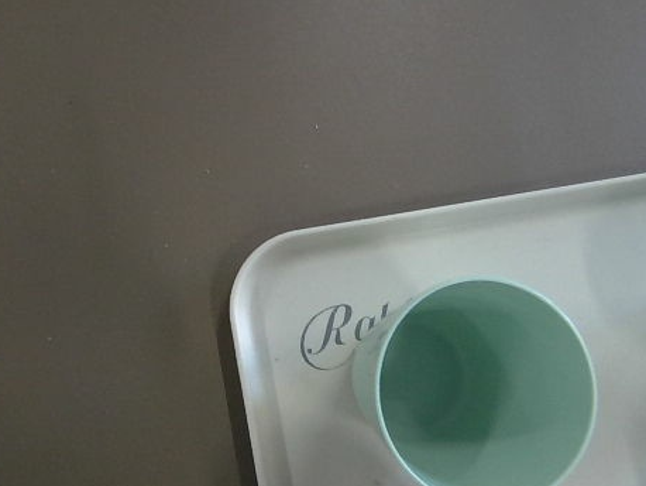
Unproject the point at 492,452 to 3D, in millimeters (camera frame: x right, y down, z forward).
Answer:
(65, 81, 258)

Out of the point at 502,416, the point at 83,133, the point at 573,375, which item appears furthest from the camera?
the point at 83,133

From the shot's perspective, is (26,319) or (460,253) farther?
(460,253)

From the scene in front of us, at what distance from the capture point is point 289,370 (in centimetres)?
29.4

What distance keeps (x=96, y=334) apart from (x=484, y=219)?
186 millimetres

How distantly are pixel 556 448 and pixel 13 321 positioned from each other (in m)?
0.221

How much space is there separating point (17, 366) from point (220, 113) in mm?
143

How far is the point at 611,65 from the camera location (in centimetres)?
34.7

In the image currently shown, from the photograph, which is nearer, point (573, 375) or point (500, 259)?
point (573, 375)

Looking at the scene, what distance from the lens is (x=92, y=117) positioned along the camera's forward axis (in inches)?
11.58

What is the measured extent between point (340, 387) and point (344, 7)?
18.4 centimetres

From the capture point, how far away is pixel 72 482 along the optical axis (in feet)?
0.893

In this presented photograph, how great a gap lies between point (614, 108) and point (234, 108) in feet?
0.642

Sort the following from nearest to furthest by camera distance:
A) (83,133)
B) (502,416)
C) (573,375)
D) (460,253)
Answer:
1. (573,375)
2. (502,416)
3. (83,133)
4. (460,253)

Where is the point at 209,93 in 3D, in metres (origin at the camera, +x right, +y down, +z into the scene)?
(-0.053, -0.070, 0.306)

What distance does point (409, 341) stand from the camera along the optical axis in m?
0.302

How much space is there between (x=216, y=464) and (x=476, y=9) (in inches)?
10.00

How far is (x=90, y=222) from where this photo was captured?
0.288 metres

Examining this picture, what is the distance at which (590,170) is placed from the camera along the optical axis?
0.336m

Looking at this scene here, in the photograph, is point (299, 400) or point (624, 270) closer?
point (299, 400)

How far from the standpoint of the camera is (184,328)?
0.289 metres

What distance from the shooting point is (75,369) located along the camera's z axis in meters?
0.279

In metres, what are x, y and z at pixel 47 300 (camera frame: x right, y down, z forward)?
(-0.119, 0.025, 0.280)
